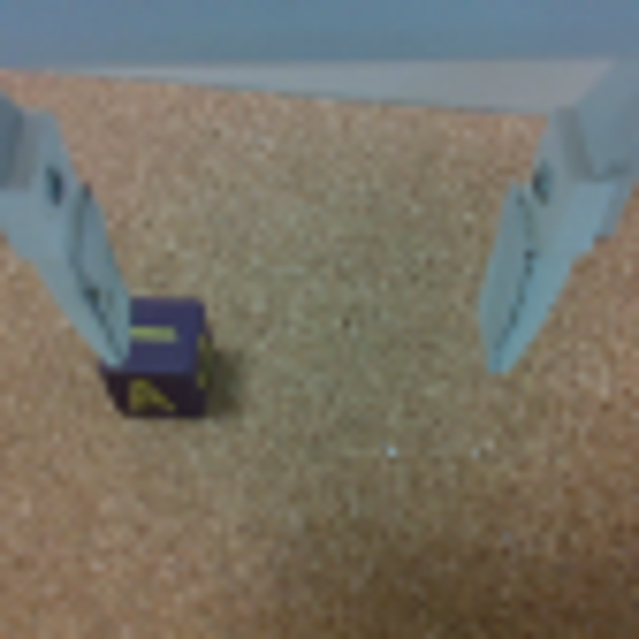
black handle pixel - Can't see any black handle
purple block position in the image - (155, 361)
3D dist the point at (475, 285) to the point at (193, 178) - 15.0 centimetres
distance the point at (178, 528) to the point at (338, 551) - 5.9 centimetres
